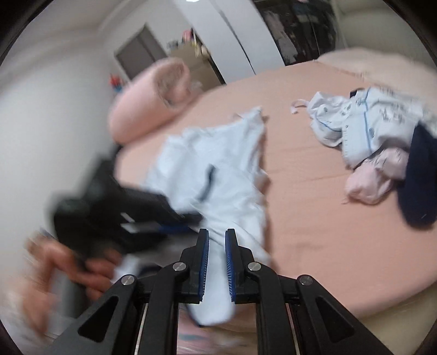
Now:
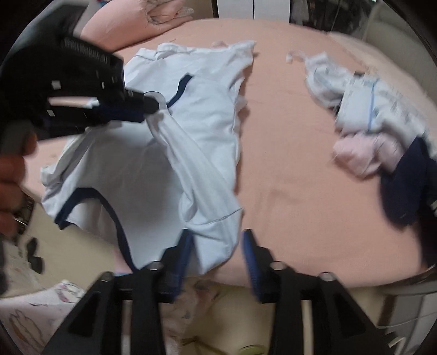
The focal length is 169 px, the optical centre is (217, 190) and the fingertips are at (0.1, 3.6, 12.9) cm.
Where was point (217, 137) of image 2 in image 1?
[244, 212]
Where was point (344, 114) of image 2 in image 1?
[346, 151]
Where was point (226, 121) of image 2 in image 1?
[249, 198]
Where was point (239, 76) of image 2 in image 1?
[256, 149]
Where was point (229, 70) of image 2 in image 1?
[246, 147]
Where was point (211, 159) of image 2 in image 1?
[241, 232]
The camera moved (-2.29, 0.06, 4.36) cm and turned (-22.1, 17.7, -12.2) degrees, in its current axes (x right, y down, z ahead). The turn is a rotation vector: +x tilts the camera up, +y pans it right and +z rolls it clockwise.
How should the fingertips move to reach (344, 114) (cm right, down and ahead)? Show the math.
In image 1: (346, 151)
Lens distortion: too large to triangulate
Depth ≈ 14.5 cm
Right of the camera ≈ 15.2 cm
Down from the camera ≈ -9.2 cm
Offset = (right, down, depth) − fingertips = (15.2, -9.2, 14.5) − (0.1, 3.6, 12.9) = (15.1, -12.8, 1.6) cm
If I closed now, would that point be between the fingertips? no
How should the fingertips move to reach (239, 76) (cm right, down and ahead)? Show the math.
In image 1: (256, 149)
Lens distortion: too large to triangulate
Depth ≈ 19.4 cm
Right of the camera ≈ 3.0 cm
Down from the camera ≈ -15.9 cm
Offset = (right, down, depth) − fingertips = (3.0, -15.9, 19.4) − (0.1, 3.6, 12.9) = (2.9, -19.5, 6.5) cm
If I closed now, would that point be between the fingertips? no
